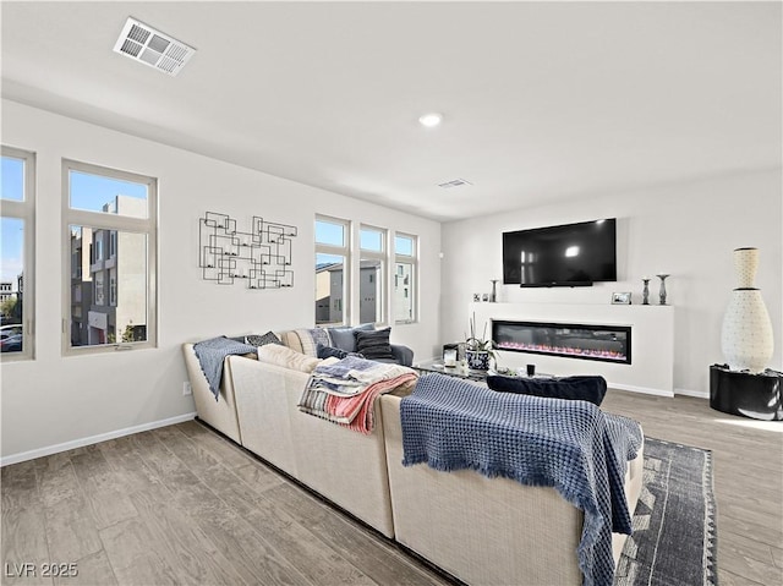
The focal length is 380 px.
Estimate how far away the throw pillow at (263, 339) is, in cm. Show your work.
Edges: (245, 341), (279, 338)
Actual size: about 36.5 cm
Size in the image = sqrt((279 - 245)^2 + (341 - 338)^2) = 34 px
Distance from the camera = focal length * actual size / size in the image = 380 * 36.5 / 34 = 407.9 cm
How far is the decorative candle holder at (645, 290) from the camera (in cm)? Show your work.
Edges: (646, 278), (645, 305)
Actual size: about 35.6 cm
Size in the image = sqrt((646 - 645)^2 + (305 - 278)^2) = 27 px
Distance from the camera = focal length * actual size / size in the image = 380 * 35.6 / 27 = 501.0 cm
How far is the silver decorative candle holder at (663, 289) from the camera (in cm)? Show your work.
Edges: (662, 274), (662, 305)
Actual size: about 40.0 cm
Size in the image = 305 - 274 = 31 px
Distance from the camera = focal length * actual size / size in the image = 380 * 40.0 / 31 = 490.3 cm
